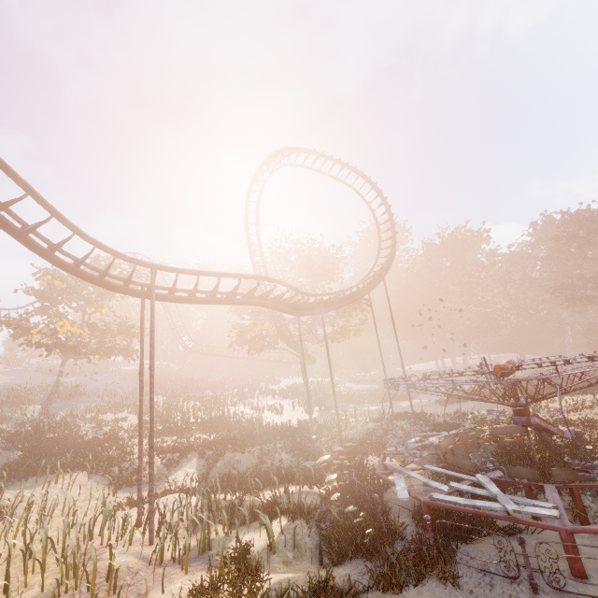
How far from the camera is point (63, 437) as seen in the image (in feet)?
73.0

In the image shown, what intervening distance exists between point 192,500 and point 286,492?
4169 mm

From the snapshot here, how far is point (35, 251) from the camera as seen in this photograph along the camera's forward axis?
10.1 meters

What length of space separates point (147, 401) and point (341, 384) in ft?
95.2

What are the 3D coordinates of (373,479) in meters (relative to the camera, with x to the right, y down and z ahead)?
(3.25, 7.90, 13.06)

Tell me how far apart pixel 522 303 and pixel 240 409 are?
78870 millimetres

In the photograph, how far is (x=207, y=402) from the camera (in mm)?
33688

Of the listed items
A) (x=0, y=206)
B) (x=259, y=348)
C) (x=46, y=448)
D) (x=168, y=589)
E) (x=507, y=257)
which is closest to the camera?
(x=168, y=589)

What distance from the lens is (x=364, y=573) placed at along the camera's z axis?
7137 millimetres

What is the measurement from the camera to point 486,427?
1616 cm

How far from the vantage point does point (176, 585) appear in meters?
7.64

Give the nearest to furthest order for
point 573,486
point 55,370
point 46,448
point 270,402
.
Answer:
point 573,486 < point 46,448 < point 270,402 < point 55,370

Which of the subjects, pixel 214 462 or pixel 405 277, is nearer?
pixel 214 462

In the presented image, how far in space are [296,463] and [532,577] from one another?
13352 mm

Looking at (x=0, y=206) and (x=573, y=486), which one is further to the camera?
(x=0, y=206)

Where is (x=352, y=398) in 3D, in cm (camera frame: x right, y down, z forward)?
(689, 1276, 3834)

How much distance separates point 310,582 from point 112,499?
13191mm

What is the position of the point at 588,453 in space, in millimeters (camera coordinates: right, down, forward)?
(11402, 6097, 11789)

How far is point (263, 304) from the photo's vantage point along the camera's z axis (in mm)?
15359

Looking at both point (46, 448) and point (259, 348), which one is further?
point (259, 348)

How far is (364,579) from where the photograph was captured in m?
6.90

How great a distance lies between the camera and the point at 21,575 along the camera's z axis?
27.4ft

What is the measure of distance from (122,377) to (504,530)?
56.8 meters
